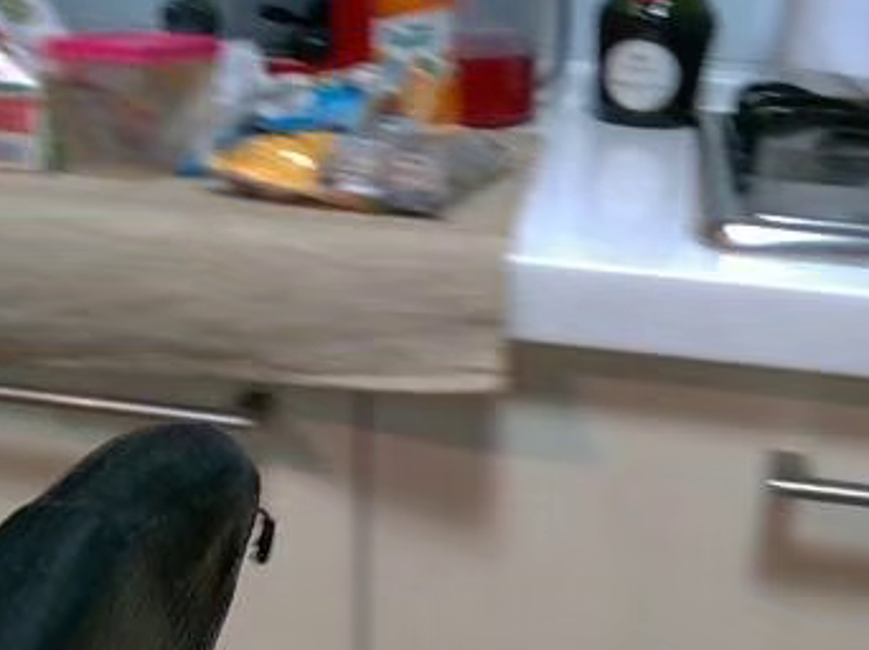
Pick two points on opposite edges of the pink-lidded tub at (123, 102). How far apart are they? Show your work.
Actual size ≈ 7.8 cm
Edges: (49, 102), (209, 102)
Size in the image = 209 - 49 = 160 px
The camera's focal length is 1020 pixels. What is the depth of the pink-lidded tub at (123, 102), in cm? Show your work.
Depth = focal length * actual size / size in the image = 1020 * 7.8 / 160 = 49.7 cm
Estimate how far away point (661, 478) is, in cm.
45.1
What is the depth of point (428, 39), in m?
0.597
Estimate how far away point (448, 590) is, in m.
0.495
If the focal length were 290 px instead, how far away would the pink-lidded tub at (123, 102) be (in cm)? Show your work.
Depth = focal length * actual size / size in the image = 290 * 7.8 / 160 = 14.1 cm
